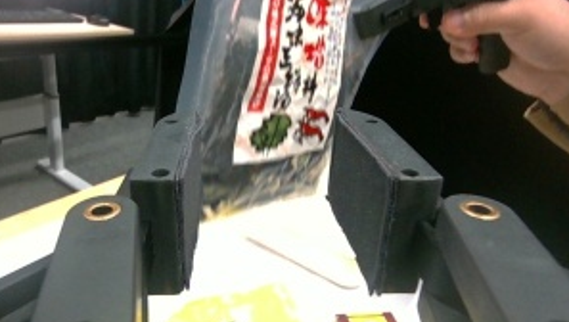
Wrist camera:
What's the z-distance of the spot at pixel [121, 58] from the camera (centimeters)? Approximately 251.5 cm
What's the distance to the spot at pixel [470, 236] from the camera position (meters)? Approximately 0.072 m
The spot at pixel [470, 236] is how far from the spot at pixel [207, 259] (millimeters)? Approximately 443 mm
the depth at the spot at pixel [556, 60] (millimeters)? Approximately 342 mm
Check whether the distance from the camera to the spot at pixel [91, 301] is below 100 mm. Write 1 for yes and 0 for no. 1
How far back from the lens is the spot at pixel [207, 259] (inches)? Approximately 19.1 in
